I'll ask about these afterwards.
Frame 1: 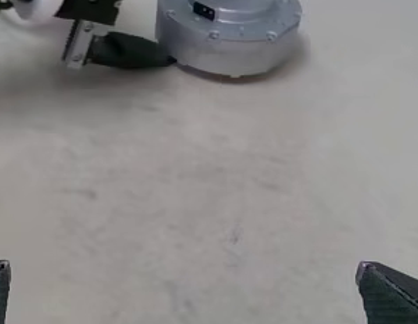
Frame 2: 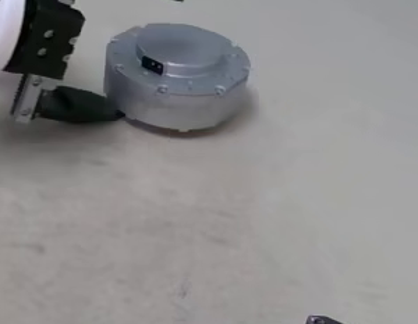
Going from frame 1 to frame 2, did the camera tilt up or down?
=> up
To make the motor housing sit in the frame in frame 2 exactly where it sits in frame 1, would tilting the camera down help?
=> yes
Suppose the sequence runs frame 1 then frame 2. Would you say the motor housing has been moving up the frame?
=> no
